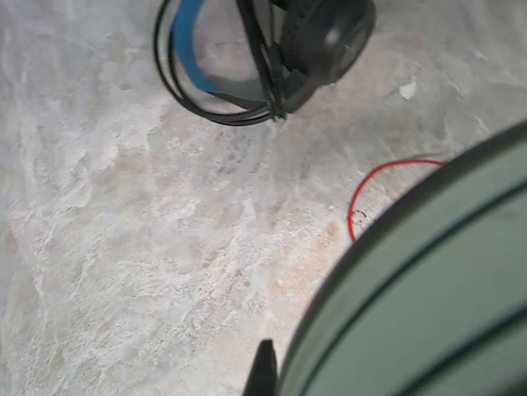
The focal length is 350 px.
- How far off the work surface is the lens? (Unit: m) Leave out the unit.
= 0.37
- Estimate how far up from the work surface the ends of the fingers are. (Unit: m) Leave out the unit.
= 0.27
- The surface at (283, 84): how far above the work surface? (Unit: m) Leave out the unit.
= 0.06
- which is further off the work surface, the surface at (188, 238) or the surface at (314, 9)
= surface at (314, 9)
